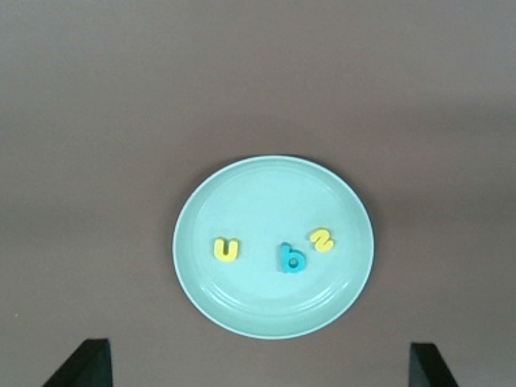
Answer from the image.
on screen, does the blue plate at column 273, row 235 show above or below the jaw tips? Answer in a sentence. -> The blue plate at column 273, row 235 appears above the jaw tips in the camera image.
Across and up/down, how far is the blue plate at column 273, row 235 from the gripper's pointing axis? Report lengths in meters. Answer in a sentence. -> Move 0.011 m left and 0.049 m down.
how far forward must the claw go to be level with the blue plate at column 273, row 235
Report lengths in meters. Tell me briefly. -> Around 0.349 m forward.
